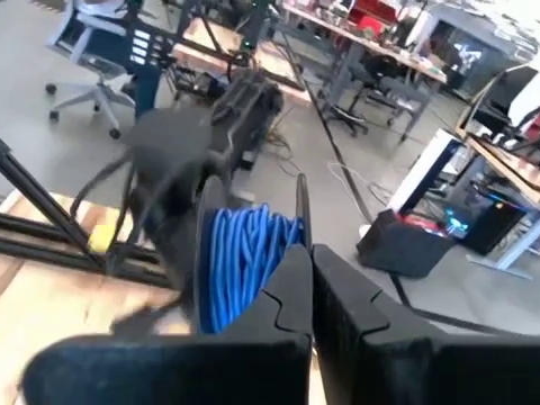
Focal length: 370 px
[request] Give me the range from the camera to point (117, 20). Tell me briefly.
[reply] About 2.07m from the camera.
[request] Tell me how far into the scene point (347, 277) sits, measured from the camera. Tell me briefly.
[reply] 0.08m or so.
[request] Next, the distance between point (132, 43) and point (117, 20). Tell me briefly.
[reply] About 0.21m, straight-line.
